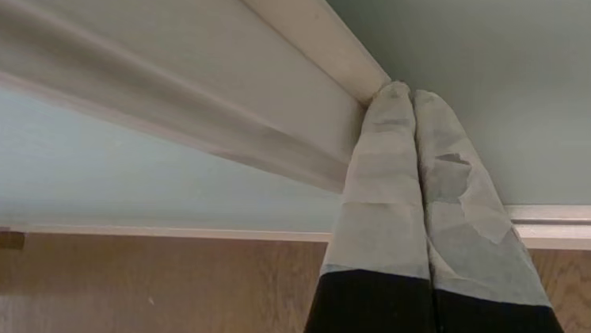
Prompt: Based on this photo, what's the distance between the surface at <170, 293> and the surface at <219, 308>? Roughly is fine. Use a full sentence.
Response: The estimated distance from the surface at <219, 308> to the surface at <170, 293> is 0.11 meters.

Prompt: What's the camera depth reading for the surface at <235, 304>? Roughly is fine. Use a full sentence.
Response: The surface at <235, 304> is at a depth of 0.92 meters.

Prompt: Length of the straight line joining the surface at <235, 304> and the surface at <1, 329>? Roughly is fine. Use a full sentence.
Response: Measured in 3D, the distance from the surface at <235, 304> to the surface at <1, 329> is 0.53 meters.

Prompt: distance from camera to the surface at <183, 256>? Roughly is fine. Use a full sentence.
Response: The surface at <183, 256> sits 0.98 meters from the camera.

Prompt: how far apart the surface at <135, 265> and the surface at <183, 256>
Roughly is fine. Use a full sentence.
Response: Between the surface at <135, 265> and the surface at <183, 256>, the distance is 0.10 meters.

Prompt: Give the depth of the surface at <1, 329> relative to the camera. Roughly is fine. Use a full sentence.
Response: The z-distance from the camera to the surface at <1, 329> is 1.12 meters.

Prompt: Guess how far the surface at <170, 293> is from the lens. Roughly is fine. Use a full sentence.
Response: The z-distance from the camera to the surface at <170, 293> is 0.98 meters.

